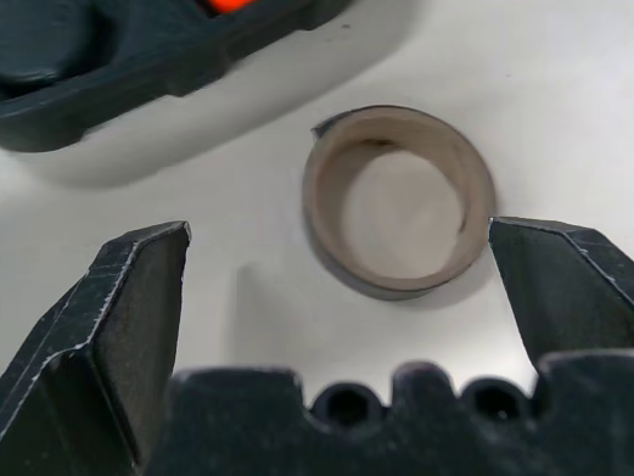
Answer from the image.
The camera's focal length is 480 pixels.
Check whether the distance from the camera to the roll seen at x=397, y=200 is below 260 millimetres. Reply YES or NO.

YES

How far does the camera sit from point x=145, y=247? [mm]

Maybe 78 millimetres.

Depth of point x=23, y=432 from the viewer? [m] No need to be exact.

Approximately 0.05 metres.

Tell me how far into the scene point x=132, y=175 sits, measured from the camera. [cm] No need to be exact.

I'd estimate 14 centimetres.

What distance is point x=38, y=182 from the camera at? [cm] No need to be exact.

Close to 14 centimetres.

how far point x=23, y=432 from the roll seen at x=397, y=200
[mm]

Approximately 111 millimetres.

